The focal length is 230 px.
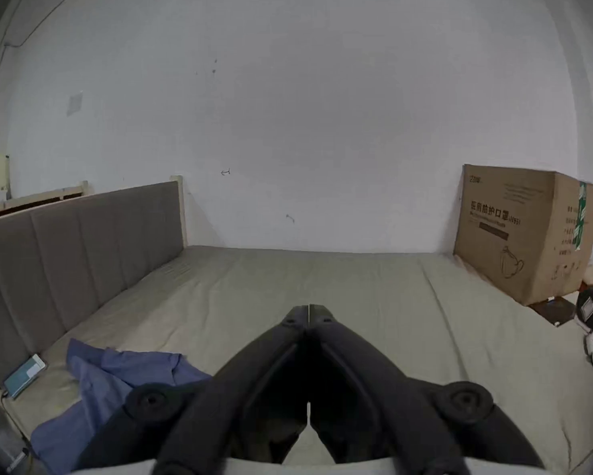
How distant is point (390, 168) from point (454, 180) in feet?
1.252

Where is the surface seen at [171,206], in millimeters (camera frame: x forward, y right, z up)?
(1017, -618, 141)

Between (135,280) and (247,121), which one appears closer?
(135,280)

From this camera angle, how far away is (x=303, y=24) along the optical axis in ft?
2.637

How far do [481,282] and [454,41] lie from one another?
1.269 metres

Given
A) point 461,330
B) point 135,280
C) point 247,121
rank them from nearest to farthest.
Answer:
point 461,330 < point 135,280 < point 247,121

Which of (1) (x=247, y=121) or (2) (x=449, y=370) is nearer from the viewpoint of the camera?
(2) (x=449, y=370)

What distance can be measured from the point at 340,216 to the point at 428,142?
1.958ft

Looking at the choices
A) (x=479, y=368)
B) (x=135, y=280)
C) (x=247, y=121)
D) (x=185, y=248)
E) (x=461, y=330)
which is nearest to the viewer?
(x=479, y=368)

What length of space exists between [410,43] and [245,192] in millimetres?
1178

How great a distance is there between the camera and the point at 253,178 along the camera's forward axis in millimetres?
1077

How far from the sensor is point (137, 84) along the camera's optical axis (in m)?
0.948

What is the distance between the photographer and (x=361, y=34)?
0.796m

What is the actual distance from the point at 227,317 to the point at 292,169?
72.1 cm

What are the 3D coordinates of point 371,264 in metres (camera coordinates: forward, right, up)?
(0.989, 0.336, -0.126)

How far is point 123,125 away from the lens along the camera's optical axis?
1.028 meters

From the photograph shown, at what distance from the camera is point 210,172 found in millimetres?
1083

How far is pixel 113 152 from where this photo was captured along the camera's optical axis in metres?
1.084

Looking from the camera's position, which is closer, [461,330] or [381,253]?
[461,330]

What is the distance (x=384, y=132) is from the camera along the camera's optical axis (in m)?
0.955

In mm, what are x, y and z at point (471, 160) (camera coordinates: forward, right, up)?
(935, 937, 388)

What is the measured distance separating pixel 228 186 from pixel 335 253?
63.4cm

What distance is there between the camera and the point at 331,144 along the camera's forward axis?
0.997 m
